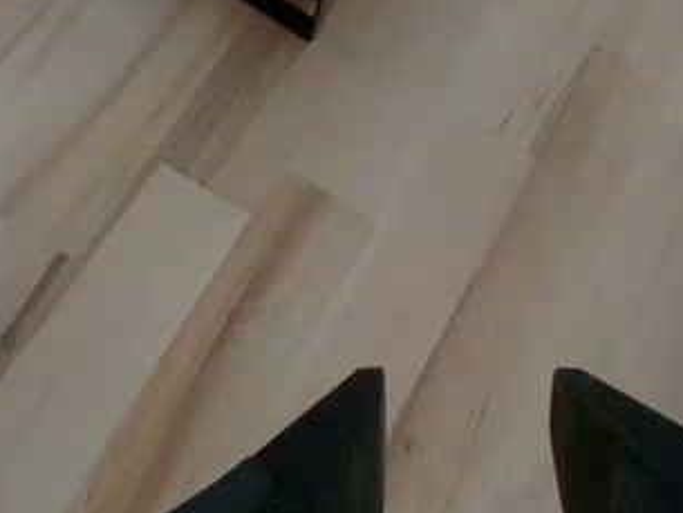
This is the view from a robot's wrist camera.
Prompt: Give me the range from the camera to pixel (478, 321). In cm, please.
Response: Depth: 30.8 cm.

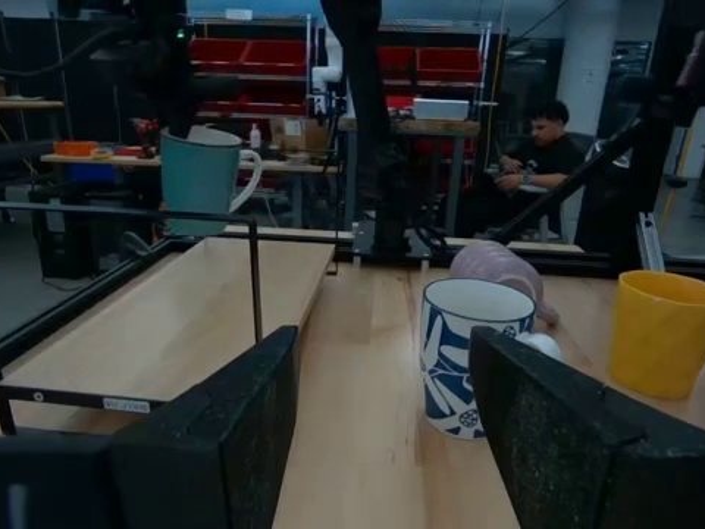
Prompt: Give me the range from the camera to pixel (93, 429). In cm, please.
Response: Depth: 36.5 cm.

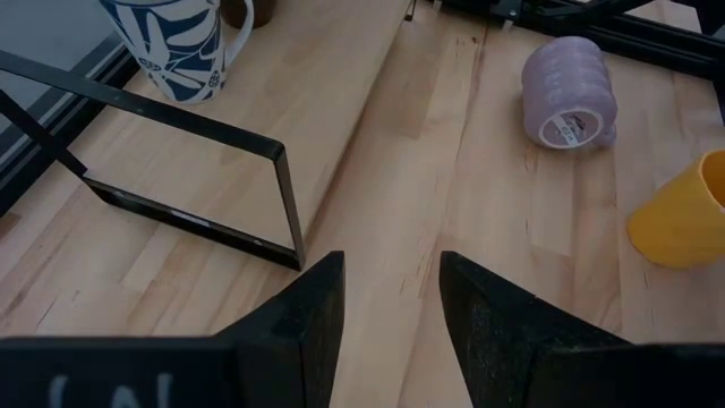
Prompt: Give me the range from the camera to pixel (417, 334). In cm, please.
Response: Depth: 31.6 cm.

